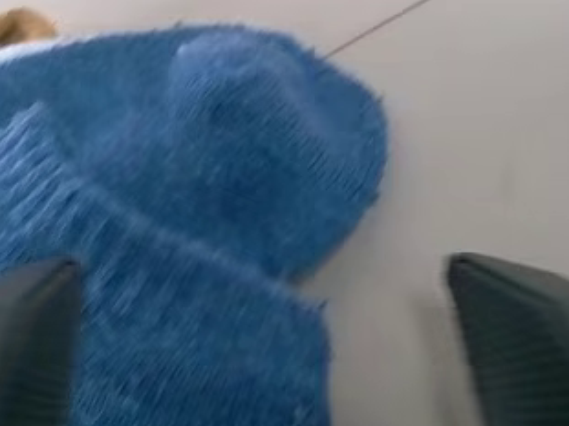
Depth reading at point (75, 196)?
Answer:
Somewhere near 11.8 cm.
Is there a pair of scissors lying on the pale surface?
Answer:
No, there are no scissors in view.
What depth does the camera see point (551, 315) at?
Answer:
Somewhere near 8.2 cm.
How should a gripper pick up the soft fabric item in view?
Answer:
Pinch a raised fold or edge of the fabric between the fingers and lift it gently.
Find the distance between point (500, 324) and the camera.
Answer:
9.7 cm.
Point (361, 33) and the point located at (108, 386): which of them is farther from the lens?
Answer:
It would be point (361, 33).
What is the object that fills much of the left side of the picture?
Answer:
A blue knitted or fuzzy fabric item
